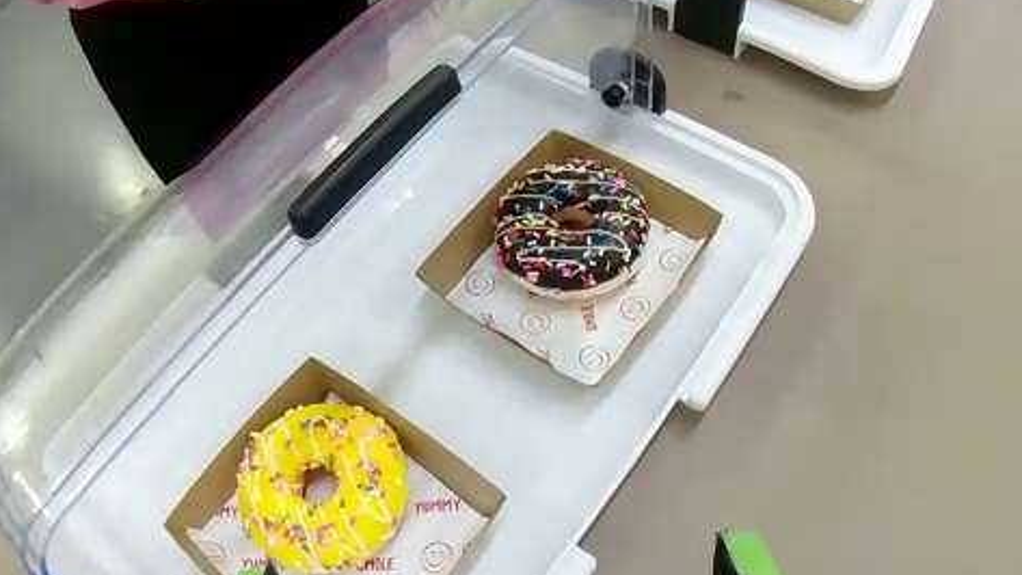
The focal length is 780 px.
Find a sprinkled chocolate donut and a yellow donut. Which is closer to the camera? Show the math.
Sprinkled chocolate donut: at (571, 223), depth ≈ 45.8 cm
Yellow donut: at (327, 537), depth ≈ 38.5 cm
Depths: 38.5 < 45.8
Closer: yellow donut
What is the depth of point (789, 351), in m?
0.445
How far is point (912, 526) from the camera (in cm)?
38.5
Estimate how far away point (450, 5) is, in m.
0.349
